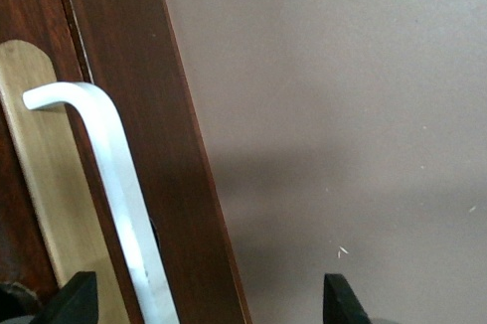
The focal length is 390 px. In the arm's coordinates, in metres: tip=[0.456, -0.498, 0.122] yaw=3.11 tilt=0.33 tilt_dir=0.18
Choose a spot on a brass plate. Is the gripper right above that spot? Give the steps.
Brass plate: pixel (33, 166)
Spot straight below the gripper: (277, 205)
Gap right in the image ≈ -0.063 m
Gap up in the image ≈ 0.058 m
Image right, in the arm's axes = (cos(yaw), sin(yaw)) = (cos(3.11), sin(3.11)) = (-1.000, 0.032)
Image up, in the arm's axes = (-sin(yaw), cos(yaw)) = (-0.032, -1.000)
Move = gap right × image right + gap up × image up = -0.063 × (-1.000, 0.032) + 0.058 × (-0.032, -1.000) = (0.061, -0.060) m
Target = tip + move = (0.456, -0.498) + (0.061, -0.060) = (0.517, -0.558) m
Length of the move = √(0.061² + (-0.060)²) = 0.086 m
Lined up (within 0.02 m)? 0.086 ≥ 0.02, so no
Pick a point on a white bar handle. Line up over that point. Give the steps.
White bar handle: pixel (128, 204)
Spot straight below the gripper: (277, 205)
Gap right in the image ≈ -0.024 m
Gap up in the image ≈ 0.043 m
Image right, in the arm's axes = (cos(yaw), sin(yaw)) = (cos(3.11), sin(3.11)) = (-1.000, 0.032)
Image up, in the arm's axes = (-sin(yaw), cos(yaw)) = (-0.032, -1.000)
Move = gap right × image right + gap up × image up = -0.024 × (-1.000, 0.032) + 0.043 × (-0.032, -1.000) = (0.023, -0.044) m
Target = tip + move = (0.456, -0.498) + (0.023, -0.044) = (0.479, -0.542) m
Length of the move = √(0.023² + (-0.044)²) = 0.050 m
Already lined up (within 0.02 m)? 0.050 ≥ 0.02, so no
